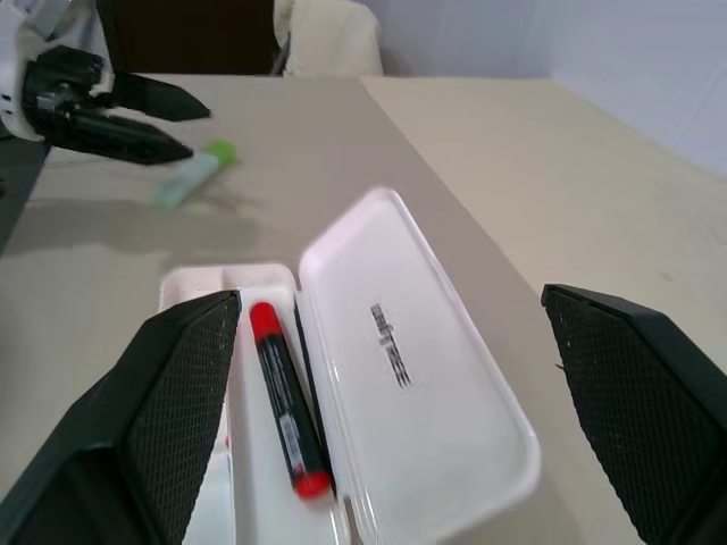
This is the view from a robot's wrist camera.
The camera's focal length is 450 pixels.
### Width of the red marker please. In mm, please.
17 millimetres

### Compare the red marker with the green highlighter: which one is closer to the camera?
The red marker

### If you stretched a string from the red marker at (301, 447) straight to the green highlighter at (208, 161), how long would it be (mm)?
331 millimetres

